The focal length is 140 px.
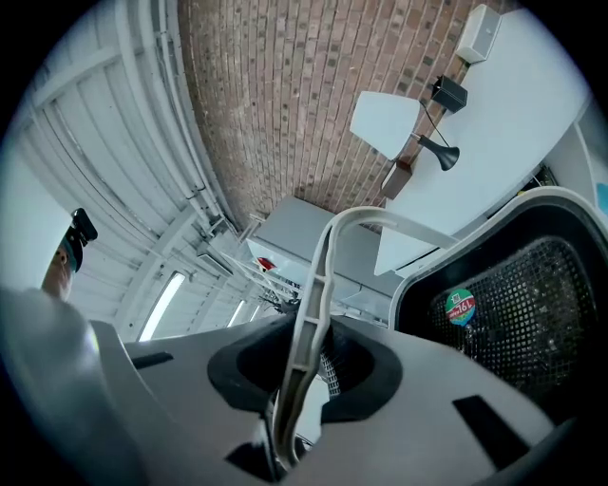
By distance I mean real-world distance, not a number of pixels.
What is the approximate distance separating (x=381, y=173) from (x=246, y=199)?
1488mm

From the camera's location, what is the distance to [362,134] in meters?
0.379

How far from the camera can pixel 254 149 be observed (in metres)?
1.017

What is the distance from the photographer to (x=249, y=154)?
1072 millimetres

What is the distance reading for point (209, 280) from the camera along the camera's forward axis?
269.6cm

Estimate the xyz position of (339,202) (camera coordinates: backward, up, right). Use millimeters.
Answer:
(-1146, 344, 265)

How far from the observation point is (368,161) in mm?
782

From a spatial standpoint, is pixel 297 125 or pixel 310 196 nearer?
pixel 297 125

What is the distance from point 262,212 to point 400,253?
5.250ft

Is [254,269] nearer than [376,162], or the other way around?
[376,162]

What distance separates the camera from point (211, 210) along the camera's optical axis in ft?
5.360

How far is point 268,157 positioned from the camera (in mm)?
1039

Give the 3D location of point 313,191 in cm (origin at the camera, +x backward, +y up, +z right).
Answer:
(-116.0, 44.4, 5.4)

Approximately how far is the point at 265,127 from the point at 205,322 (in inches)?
154.30

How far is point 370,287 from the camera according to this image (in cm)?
90.5

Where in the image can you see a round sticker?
(461, 305)

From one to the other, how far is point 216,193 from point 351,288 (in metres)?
2.105

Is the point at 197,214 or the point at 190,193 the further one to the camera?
the point at 197,214
